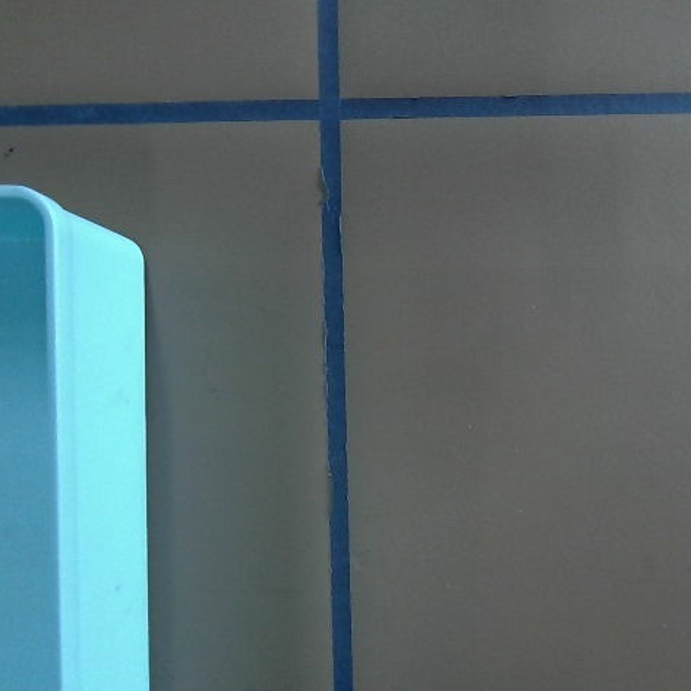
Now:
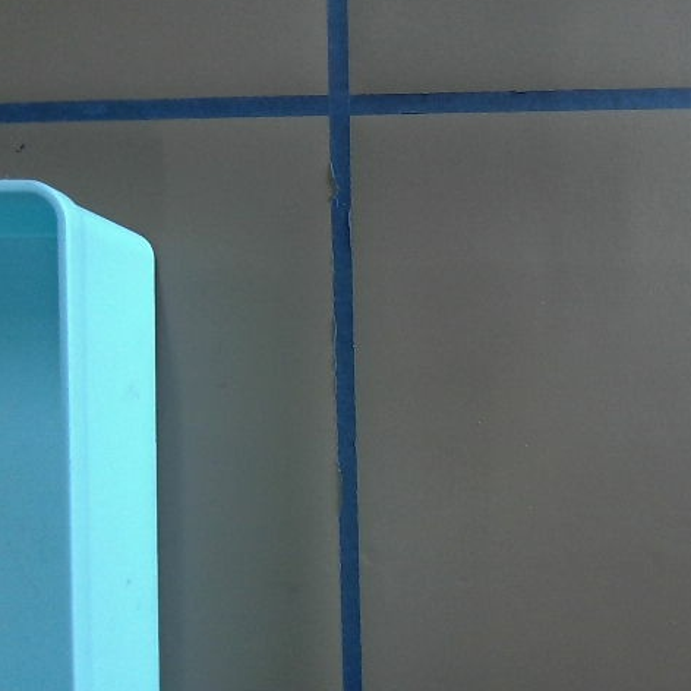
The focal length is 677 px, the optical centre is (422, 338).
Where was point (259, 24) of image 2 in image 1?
[249, 28]
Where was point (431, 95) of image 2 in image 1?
[421, 100]
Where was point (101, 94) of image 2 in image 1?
[90, 97]
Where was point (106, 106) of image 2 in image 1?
[95, 109]
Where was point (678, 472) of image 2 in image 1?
[668, 475]
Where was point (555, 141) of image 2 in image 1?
[545, 145]
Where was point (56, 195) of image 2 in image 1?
[43, 200]
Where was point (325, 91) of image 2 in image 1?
[316, 95]
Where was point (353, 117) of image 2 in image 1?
[343, 122]
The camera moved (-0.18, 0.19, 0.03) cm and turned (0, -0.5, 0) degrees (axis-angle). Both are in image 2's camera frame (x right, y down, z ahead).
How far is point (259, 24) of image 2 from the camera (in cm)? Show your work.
Match in image 1: (249, 28)
Lens distortion: small
With the camera's turn undone = (249, 28) rotated by (0, 0.5, 0) degrees = (255, 29)
Disparity in y = 29 - 24 = 5 px, too small to triangulate
Estimated depth ≈ 33.7 cm
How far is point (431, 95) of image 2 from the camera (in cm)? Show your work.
Match in image 1: (421, 100)
Lens distortion: small
With the camera's turn undone = (421, 100) rotated by (0, 0.5, 0) degrees = (427, 100)
Disparity in y = 100 - 95 = 5 px, too small to triangulate
Estimated depth ≈ 33.9 cm
